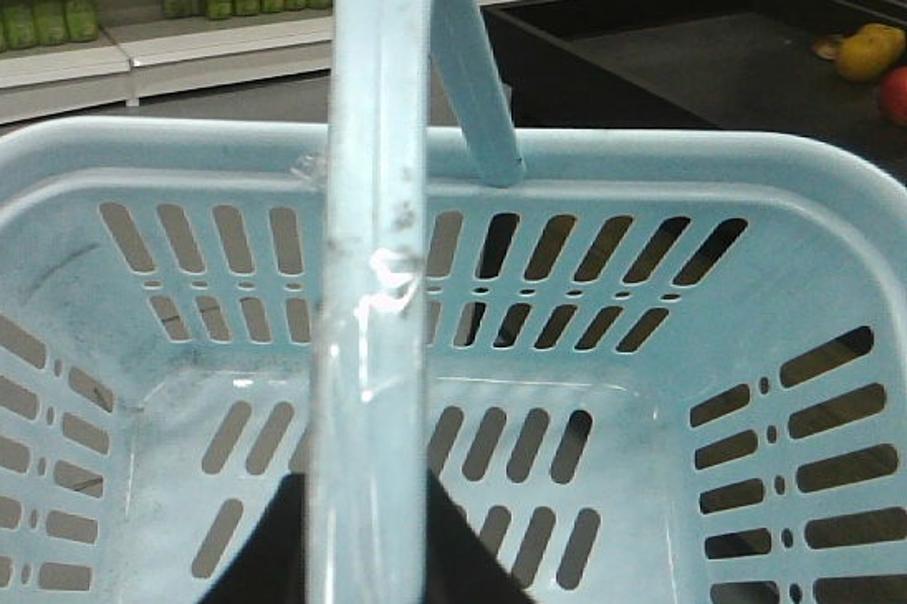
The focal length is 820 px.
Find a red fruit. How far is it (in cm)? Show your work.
Pixel: (894, 91)
Edges: (892, 70), (892, 121)
Size in the image = 121 - 70 = 51 px
Actual size ≈ 8.0 cm
Depth = focal length * actual size / size in the image = 820 * 8.0 / 51 = 128.6 cm
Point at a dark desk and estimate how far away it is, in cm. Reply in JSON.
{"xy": [643, 57], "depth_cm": 147.4}
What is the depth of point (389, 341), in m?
0.10
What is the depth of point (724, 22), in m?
1.67
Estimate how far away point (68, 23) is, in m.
2.76
